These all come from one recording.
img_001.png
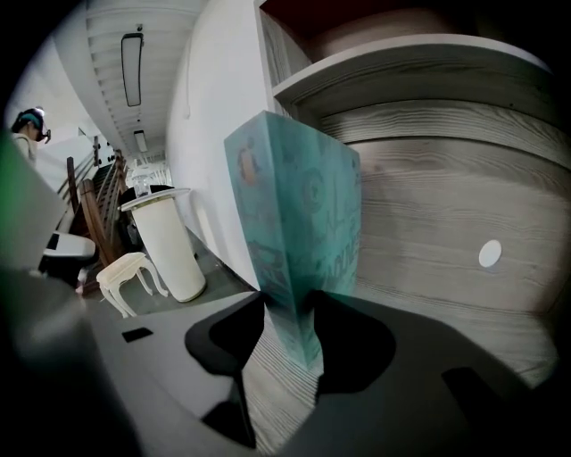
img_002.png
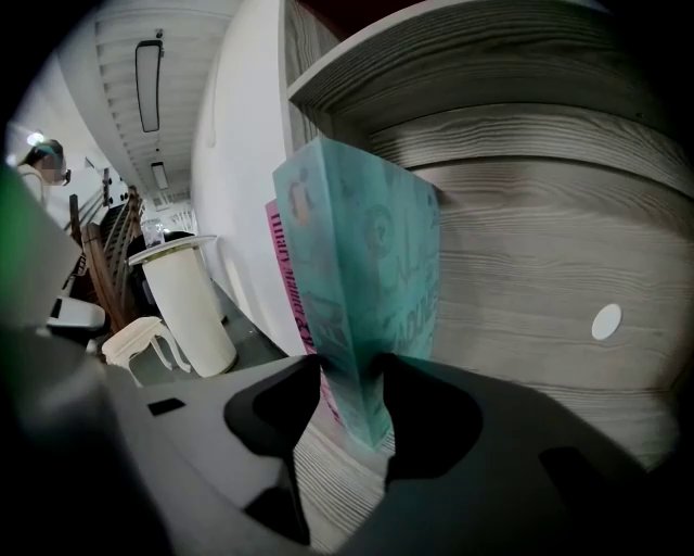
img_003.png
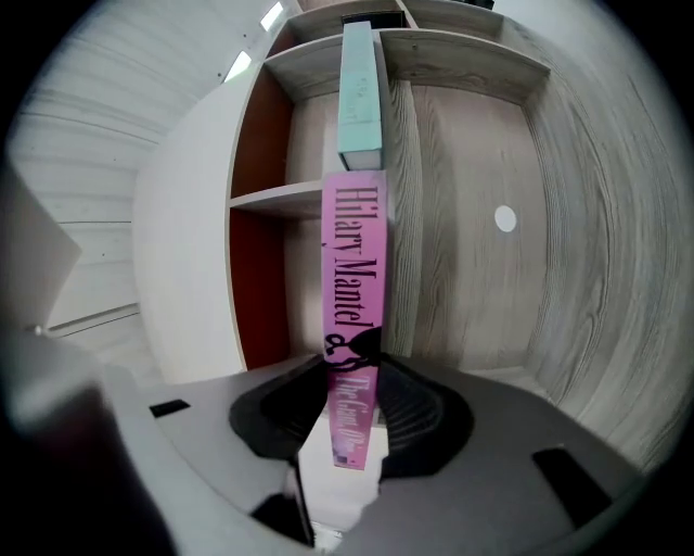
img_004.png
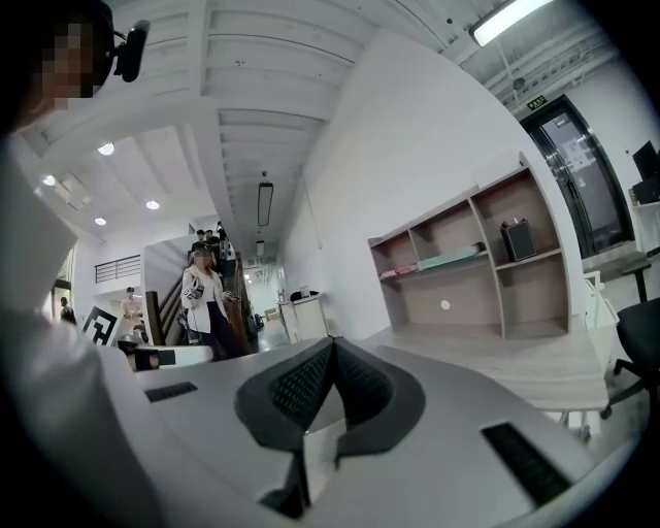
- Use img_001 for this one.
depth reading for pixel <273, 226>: 6.8 centimetres
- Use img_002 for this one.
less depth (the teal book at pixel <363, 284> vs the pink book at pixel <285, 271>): the teal book
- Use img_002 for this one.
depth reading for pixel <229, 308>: 159.3 centimetres
